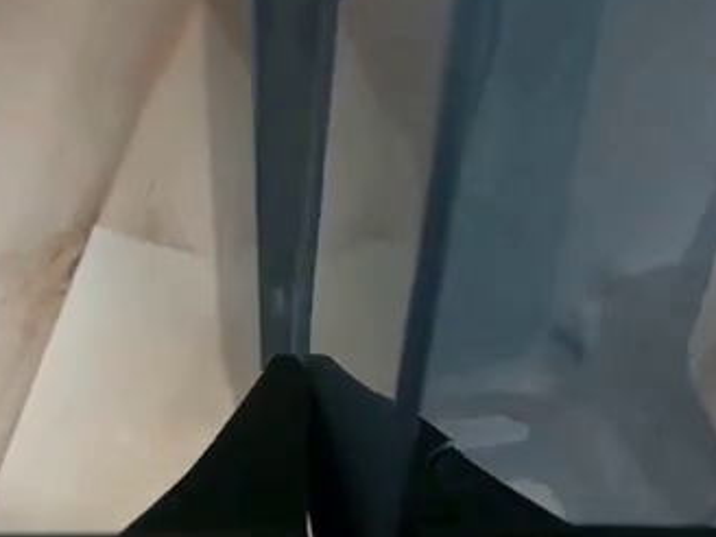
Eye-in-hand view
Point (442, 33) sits 207mm from the camera.
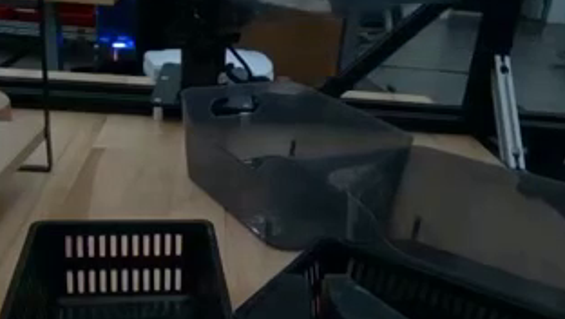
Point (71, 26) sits 3265mm from the camera.
